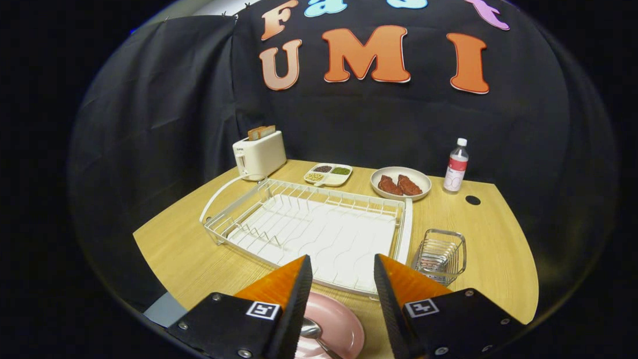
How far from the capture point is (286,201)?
51.6cm

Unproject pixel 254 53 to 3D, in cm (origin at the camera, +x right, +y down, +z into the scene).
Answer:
(-38.1, -77.8, 76.7)

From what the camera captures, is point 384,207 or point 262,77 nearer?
point 384,207

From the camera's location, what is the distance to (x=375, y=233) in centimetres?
36.3

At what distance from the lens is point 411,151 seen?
64.5cm

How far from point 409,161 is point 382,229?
1.368ft

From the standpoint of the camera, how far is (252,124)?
1006 millimetres

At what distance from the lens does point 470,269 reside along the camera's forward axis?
0.218 meters

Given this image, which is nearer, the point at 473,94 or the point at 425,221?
the point at 425,221

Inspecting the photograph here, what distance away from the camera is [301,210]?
1.534ft

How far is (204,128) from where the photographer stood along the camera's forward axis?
2.979ft

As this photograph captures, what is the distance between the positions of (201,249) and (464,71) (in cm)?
97.3

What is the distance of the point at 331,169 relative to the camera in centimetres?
69.6

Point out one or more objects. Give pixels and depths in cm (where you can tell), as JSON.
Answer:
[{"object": "plastic bottle", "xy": [457, 165], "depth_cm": 42.2}, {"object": "white toaster", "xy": [259, 154], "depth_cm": 63.5}, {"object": "metal spoon", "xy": [320, 338]}, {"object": "small wire basket", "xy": [440, 254]}, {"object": "white wire dish rack", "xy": [311, 225]}]

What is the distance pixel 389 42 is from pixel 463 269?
2.543ft

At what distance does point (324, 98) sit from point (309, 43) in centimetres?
32.0

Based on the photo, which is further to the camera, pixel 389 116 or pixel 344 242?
pixel 389 116

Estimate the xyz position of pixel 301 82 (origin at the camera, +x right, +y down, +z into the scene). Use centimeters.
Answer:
(-8.9, -48.9, 73.7)
